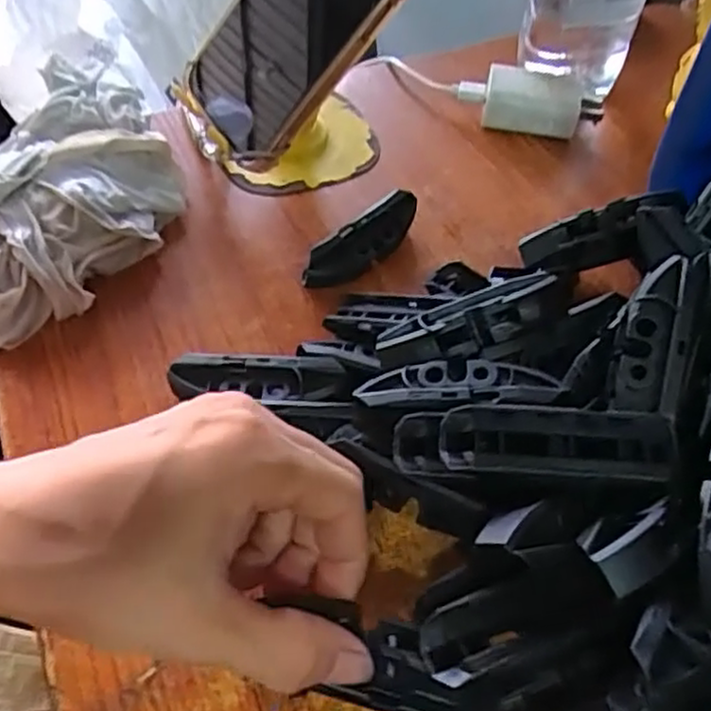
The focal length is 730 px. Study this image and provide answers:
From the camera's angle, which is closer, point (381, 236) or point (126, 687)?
point (126, 687)

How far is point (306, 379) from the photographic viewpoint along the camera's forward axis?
0.933 ft

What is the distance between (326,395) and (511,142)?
22.7cm

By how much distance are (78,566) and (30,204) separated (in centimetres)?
21.0

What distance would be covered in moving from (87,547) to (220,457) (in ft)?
0.128

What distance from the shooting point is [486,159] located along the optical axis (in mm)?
415

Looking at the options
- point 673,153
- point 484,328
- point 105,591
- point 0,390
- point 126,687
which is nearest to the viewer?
point 105,591

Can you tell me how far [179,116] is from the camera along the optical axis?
1.356 ft

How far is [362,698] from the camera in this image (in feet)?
0.702

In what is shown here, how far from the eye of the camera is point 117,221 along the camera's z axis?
33.5 cm

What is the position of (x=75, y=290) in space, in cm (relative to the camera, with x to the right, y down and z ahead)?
(-12.4, -2.9, 31.6)

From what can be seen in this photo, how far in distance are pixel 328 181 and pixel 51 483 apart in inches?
9.84

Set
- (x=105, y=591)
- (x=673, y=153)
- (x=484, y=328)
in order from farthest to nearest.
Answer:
(x=673, y=153) → (x=484, y=328) → (x=105, y=591)

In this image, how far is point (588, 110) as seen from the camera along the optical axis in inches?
17.10

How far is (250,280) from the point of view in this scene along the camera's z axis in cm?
34.1

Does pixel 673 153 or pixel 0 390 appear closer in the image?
pixel 0 390

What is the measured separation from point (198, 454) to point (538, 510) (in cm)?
10.2

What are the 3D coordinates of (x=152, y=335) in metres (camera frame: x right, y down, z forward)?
(-0.091, -0.009, 0.323)

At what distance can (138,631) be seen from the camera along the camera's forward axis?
0.598 ft

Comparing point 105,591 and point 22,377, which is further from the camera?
point 22,377

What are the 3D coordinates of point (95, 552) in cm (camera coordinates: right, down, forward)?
(-6.4, 4.9, 18.0)

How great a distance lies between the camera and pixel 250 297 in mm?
335
